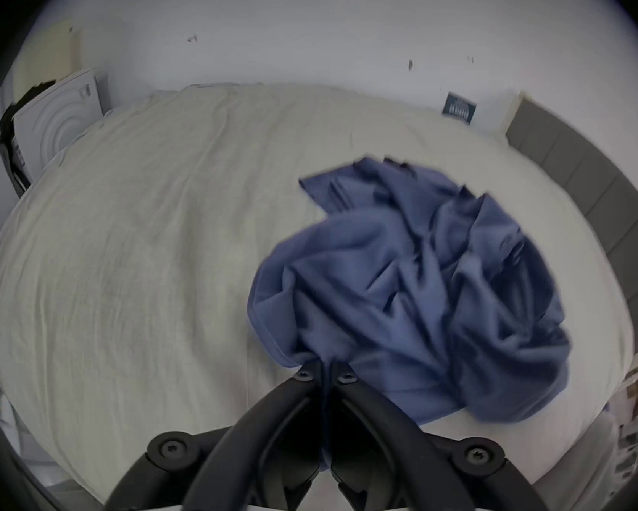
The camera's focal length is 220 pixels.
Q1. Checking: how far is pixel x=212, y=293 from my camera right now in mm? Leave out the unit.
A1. 149

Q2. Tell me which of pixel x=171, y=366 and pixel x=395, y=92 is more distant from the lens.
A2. pixel x=395, y=92

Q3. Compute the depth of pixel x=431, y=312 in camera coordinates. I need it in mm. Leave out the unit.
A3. 137

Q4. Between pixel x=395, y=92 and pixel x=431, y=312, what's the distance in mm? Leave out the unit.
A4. 1042

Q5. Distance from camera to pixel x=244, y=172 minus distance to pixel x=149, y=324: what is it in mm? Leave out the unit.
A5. 108

